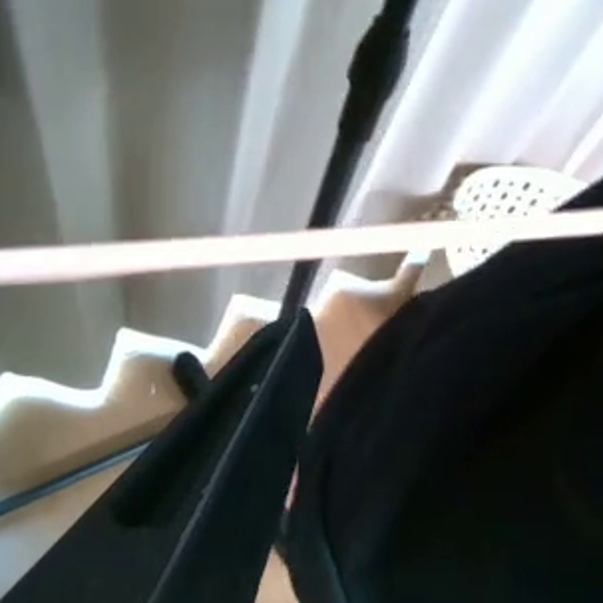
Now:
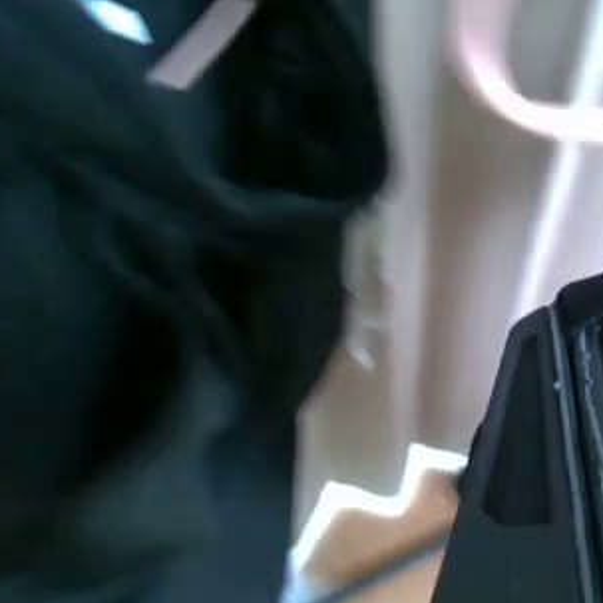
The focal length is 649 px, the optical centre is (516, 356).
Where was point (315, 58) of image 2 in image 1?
out of view
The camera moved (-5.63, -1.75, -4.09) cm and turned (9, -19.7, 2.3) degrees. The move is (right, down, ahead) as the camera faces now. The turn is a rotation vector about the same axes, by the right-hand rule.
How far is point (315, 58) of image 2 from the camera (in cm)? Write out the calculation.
Same point in image 1: out of view, so can't triangulate
Estimated depth ≈ 27.3 cm
